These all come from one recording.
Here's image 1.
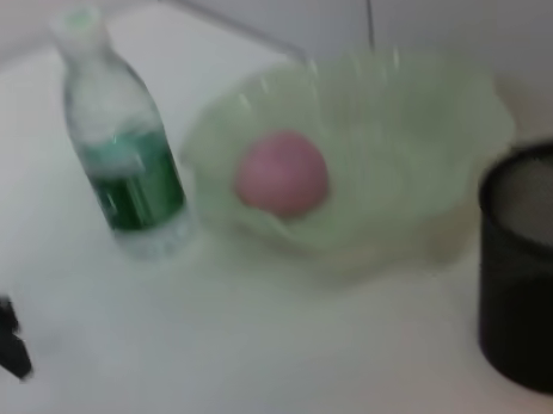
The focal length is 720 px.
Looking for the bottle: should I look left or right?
left

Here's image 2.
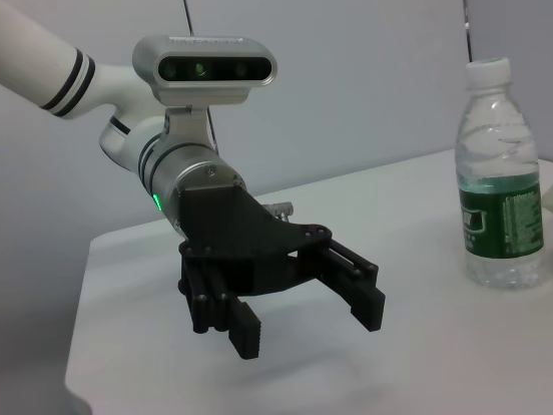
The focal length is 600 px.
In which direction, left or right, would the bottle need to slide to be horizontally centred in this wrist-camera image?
left

